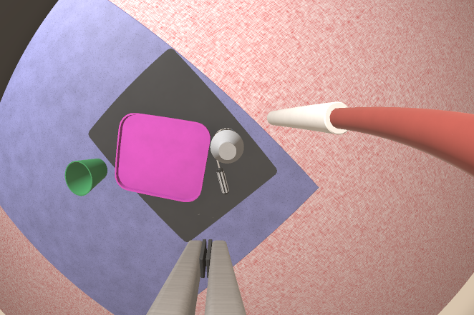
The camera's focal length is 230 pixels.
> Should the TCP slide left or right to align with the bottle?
Right
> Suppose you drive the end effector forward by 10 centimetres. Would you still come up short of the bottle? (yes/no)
Yes
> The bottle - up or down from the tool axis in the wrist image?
Up
